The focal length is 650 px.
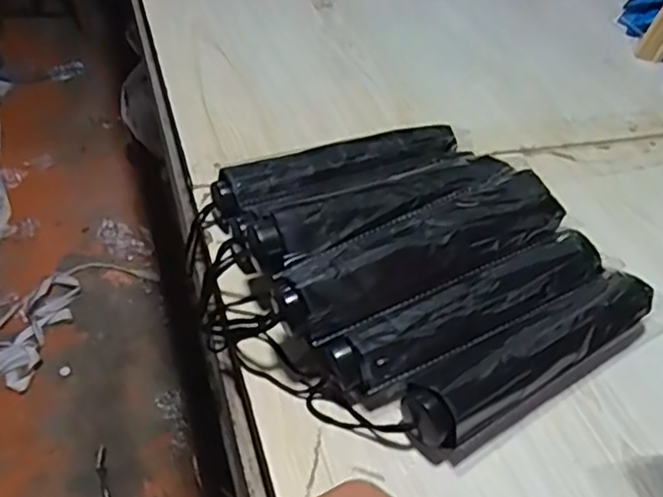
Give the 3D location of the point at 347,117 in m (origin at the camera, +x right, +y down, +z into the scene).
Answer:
(0.019, -0.148, 0.736)

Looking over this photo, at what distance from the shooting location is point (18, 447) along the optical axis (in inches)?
48.76

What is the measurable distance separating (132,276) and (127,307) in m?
0.097

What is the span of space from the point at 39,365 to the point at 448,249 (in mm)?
1096

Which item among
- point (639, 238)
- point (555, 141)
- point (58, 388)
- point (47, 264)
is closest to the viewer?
point (639, 238)

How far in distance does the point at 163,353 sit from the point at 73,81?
99.1cm

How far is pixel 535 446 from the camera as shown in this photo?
463 millimetres

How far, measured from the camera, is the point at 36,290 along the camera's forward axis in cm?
142.7

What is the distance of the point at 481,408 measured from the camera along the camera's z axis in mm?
438

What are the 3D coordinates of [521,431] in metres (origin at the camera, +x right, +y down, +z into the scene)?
(0.137, 0.132, 0.469)

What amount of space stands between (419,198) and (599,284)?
0.160 metres

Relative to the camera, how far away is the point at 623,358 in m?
0.526

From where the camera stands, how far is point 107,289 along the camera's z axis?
1.475 meters

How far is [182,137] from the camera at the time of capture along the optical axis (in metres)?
0.666

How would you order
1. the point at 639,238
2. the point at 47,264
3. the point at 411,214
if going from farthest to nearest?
the point at 47,264 > the point at 639,238 > the point at 411,214

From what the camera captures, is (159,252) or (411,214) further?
(159,252)

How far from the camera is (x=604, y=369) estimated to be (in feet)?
1.694

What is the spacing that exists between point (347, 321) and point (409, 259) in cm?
6.4

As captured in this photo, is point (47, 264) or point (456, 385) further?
point (47, 264)

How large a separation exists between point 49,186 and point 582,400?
4.971ft

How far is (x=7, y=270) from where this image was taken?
144.7 cm

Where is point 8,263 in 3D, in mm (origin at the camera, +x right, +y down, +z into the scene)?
(-725, 33, 1459)

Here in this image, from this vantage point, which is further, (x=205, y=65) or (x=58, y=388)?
(x=58, y=388)
